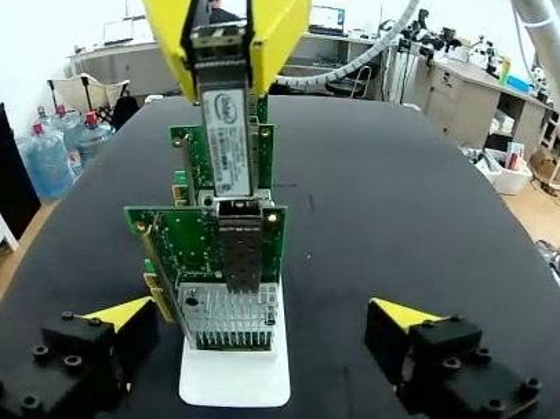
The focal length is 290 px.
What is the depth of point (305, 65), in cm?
246.2
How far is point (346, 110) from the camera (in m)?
0.602
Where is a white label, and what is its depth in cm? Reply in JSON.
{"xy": [224, 106], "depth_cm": 8.9}
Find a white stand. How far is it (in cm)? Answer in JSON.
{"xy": [229, 379], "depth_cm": 18.0}
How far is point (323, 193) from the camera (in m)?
0.367
